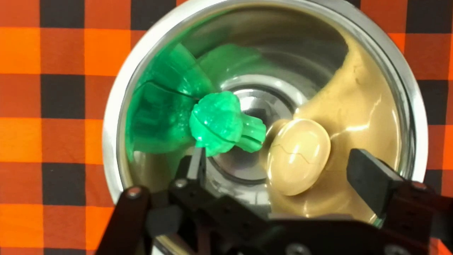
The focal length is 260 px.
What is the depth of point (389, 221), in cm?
8.7
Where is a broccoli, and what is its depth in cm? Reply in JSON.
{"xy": [216, 120], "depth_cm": 18.6}
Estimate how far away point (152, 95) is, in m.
0.187
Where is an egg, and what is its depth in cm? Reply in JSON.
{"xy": [299, 157], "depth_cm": 19.3}
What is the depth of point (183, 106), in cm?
21.2
